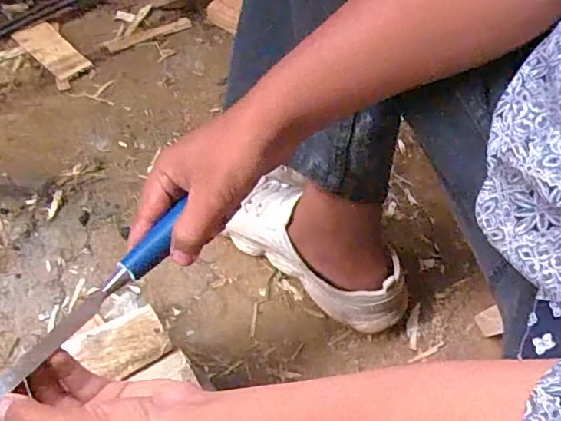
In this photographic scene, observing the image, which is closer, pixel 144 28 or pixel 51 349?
pixel 51 349

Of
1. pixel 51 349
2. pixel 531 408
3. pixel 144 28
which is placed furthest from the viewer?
pixel 144 28

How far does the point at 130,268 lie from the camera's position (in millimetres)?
358

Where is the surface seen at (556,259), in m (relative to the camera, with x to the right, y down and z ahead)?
(0.150, 0.026, 0.282)

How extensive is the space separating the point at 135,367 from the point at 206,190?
7.57 inches

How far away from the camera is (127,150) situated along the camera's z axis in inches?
27.30

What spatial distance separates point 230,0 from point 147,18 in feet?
0.443

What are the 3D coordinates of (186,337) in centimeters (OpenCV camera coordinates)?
(-10.9, 14.7, 59.1)

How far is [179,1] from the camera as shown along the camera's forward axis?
2.597 ft

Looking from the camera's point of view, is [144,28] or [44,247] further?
[144,28]

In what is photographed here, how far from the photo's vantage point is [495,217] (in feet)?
1.025

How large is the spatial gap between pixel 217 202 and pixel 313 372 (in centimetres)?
30.8

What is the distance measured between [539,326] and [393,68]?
0.585ft

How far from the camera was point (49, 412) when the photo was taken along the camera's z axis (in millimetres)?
303

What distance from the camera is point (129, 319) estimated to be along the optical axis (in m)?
0.459

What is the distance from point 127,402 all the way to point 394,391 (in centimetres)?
16.8

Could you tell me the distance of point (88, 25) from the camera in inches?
31.16

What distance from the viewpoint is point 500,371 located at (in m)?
0.242

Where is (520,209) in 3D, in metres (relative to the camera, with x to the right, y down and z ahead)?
(0.141, -0.001, 0.304)

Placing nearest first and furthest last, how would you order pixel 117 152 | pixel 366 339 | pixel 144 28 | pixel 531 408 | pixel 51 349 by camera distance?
pixel 531 408 < pixel 51 349 < pixel 366 339 < pixel 117 152 < pixel 144 28

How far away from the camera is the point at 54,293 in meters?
0.606

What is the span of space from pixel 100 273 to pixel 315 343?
0.273m

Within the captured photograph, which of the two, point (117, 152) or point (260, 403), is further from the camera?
point (117, 152)
